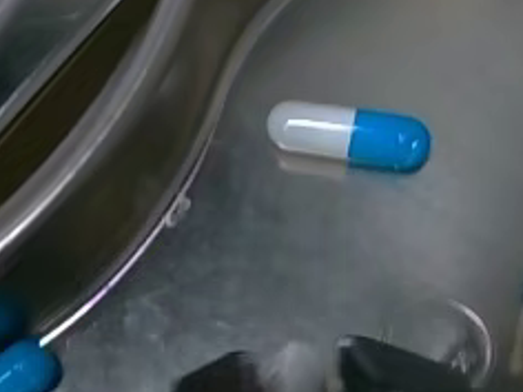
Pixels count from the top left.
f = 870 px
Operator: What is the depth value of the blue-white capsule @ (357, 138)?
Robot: approximately 122 mm
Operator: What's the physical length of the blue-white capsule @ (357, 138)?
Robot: approximately 23 mm
